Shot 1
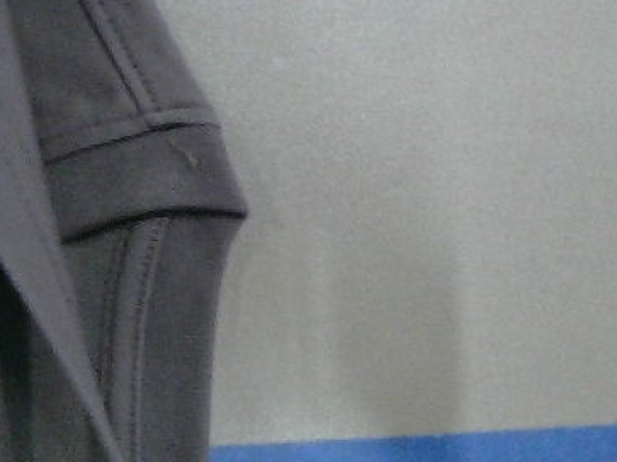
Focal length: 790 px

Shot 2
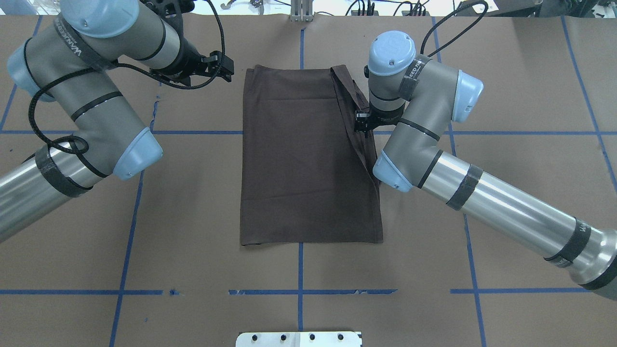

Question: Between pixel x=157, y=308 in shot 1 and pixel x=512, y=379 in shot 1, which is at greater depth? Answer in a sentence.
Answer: Between pixel x=512, y=379 in shot 1 and pixel x=157, y=308 in shot 1, the one that lies farther from the camera is pixel x=512, y=379 in shot 1.

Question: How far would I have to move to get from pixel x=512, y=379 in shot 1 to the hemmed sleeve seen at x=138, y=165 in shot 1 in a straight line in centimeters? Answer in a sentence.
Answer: The segment joining pixel x=512, y=379 in shot 1 and the hemmed sleeve seen at x=138, y=165 in shot 1 has a length of 10.0cm.

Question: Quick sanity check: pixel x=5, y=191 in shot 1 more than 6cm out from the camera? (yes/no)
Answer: yes

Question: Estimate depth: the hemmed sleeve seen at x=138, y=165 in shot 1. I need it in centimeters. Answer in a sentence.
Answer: The range from the camera to the hemmed sleeve seen at x=138, y=165 in shot 1 is 15.9cm.

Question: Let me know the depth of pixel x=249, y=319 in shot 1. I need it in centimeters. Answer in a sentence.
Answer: The camera is separated from pixel x=249, y=319 in shot 1 by 17.3cm.

